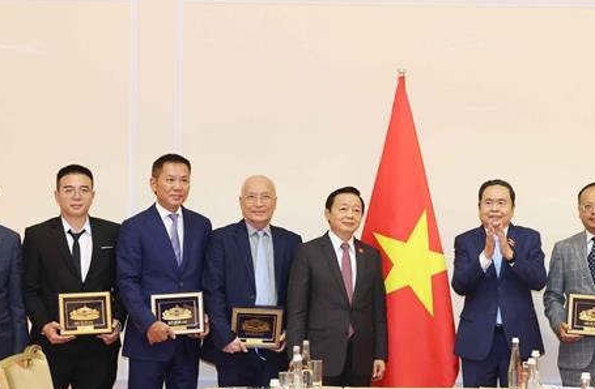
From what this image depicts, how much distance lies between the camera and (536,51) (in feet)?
19.4

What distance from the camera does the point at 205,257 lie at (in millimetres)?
4935

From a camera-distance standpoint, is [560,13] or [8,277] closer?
[8,277]

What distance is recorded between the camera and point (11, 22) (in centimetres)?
599

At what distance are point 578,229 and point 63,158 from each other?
338 cm

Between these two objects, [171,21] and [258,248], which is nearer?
[258,248]

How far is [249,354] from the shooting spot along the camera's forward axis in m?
4.88

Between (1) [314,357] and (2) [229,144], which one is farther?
(2) [229,144]

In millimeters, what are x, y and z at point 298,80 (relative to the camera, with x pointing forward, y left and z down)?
(5972, -10, -754)

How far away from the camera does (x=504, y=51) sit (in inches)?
234

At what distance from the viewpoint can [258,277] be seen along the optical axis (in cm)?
498

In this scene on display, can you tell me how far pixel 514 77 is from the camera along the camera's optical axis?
5930 mm

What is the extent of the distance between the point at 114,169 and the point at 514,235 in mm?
2613

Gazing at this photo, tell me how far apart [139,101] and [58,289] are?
5.32 ft

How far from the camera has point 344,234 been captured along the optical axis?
4899 millimetres

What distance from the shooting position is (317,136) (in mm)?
5952

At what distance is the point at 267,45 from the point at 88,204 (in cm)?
176

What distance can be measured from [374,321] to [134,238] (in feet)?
4.44

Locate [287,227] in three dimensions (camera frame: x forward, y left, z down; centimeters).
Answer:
(594, 7, 22)

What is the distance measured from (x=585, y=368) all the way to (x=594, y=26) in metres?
2.38

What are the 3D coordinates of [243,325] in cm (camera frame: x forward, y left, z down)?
(468, 27, 68)
